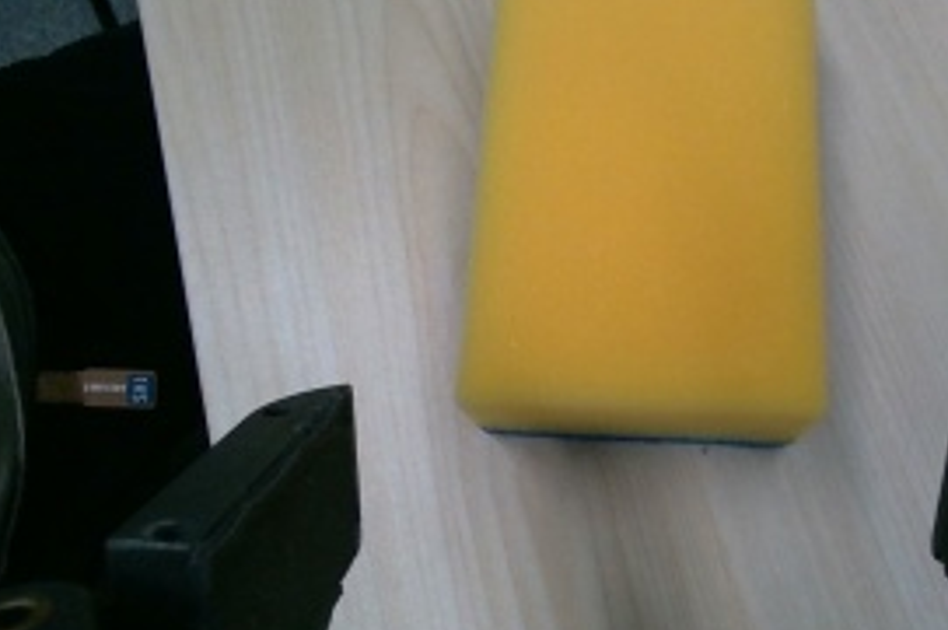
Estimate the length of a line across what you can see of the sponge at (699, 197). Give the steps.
Physical size ≈ 6.9 cm
Endpoints: (477, 197), (820, 197)
Size in the image = 820 - 477 = 343 px
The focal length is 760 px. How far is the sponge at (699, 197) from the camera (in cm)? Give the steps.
Depth = focal length × physical size / size in the image = 760 × 6.9 / 343 = 15.3 cm
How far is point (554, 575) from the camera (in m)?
0.167
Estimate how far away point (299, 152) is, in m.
0.196
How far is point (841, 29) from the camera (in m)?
0.198
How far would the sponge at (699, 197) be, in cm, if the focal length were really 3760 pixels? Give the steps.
Depth = focal length × physical size / size in the image = 3760 × 6.9 / 343 = 75.6 cm
